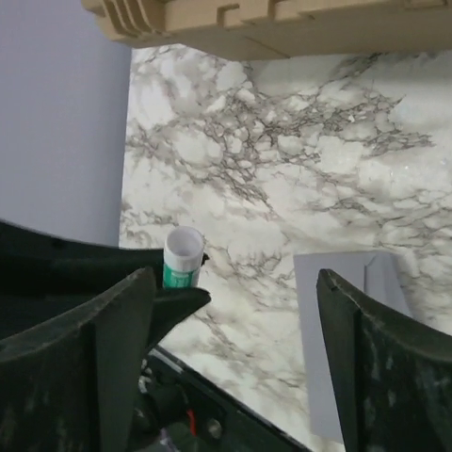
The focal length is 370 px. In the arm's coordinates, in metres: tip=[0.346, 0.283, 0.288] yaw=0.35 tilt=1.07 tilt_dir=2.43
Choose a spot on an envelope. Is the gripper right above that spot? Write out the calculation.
Envelope: pixel (369, 270)
Where the gripper would land: (434, 246)
Gap right in the picture ≈ -0.065 m
Gap up in the picture ≈ -0.026 m
Picture right, in the arm's axes = (cos(yaw), sin(yaw)) = (cos(0.35), sin(0.35)) = (0.939, 0.343)
Picture up, in the arm's axes = (-sin(yaw), cos(yaw)) = (-0.343, 0.939)
Move = gap right × picture right + gap up × picture up = -0.065 × (0.939, 0.343) + (-0.026) × (-0.343, 0.939) = (-0.052, -0.047) m
New position = tip + move = (0.346, 0.283) + (-0.052, -0.047) = (0.294, 0.236) m
Distance to move = √((-0.052)² + (-0.047)²) = 0.070 m
Lined up (within 0.02 m)? 0.070 ≥ 0.02, so no
